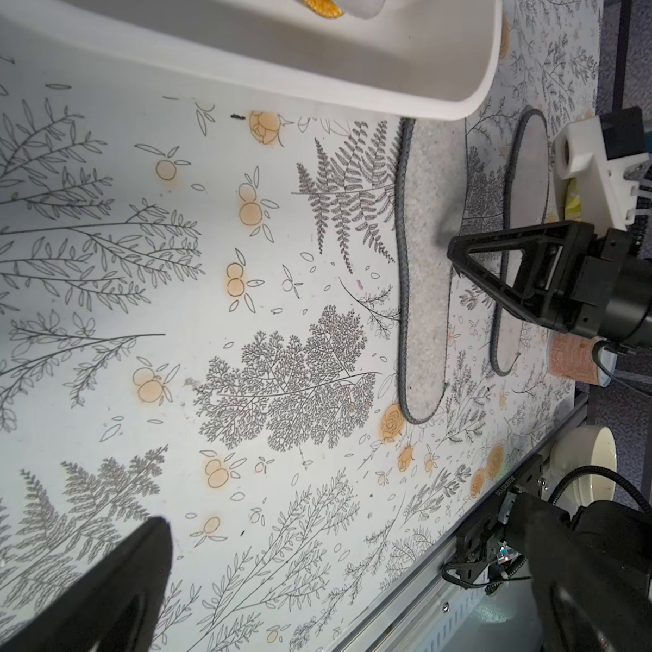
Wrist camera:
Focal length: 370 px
Along its own axes, the gripper should go toward the grey felt insole @ (431, 164) by 2.7 inches right and 2.5 inches up.
Depth-wise, along the approach, the grey felt insole @ (431, 164) lies in front of the fingers by 9.6 inches.
